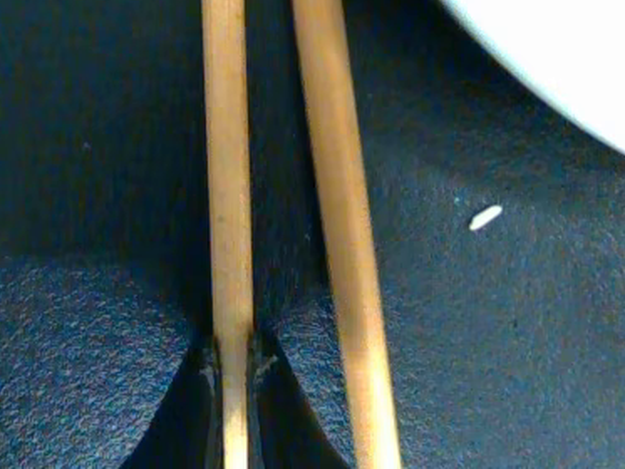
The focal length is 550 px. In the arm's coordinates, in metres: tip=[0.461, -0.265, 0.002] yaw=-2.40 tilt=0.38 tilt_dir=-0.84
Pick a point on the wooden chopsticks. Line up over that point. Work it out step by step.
Wooden chopsticks: pixel (225, 118)
Where the gripper would land: (235, 341)
Gap right in the image ≈ -0.003 m
Gap up in the image ≈ 0.042 m
Image right, in the arm's axes = (cos(yaw), sin(yaw)) = (cos(-2.40), sin(-2.40)) = (-0.737, -0.675)
Image up, in the arm's axes = (-sin(yaw), cos(yaw)) = (0.675, -0.737)
Move = gap right · image right + gap up · image up = -0.003 · (-0.737, -0.675) + 0.042 · (0.675, -0.737) = (0.031, -0.029) m
New position = tip + move = (0.461, -0.265) + (0.031, -0.029) = (0.492, -0.294) m
Distance to move = √(0.031² + (-0.029)²) = 0.042 m
Lined up before the move (within 0.02 m)? 0.042 ≥ 0.02, so no
